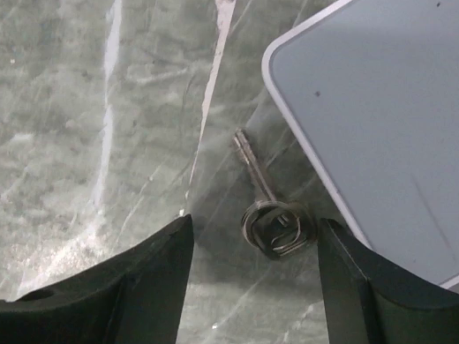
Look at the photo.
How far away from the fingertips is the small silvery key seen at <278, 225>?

Estimated at 0.9 cm.

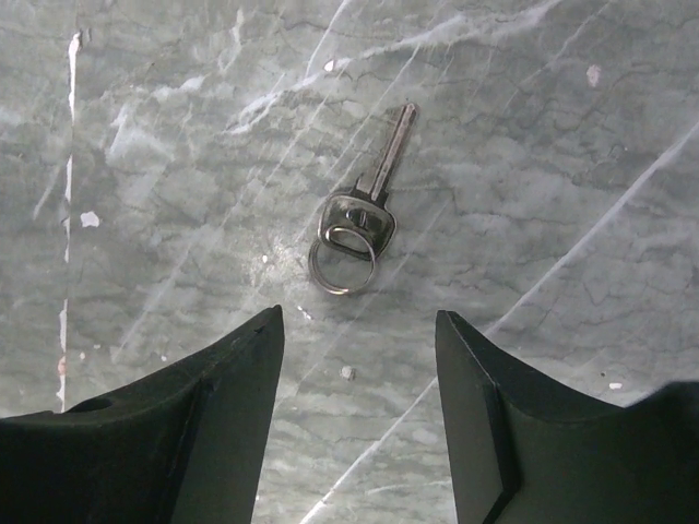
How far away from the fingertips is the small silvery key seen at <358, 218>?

Estimated at 3.4 cm.

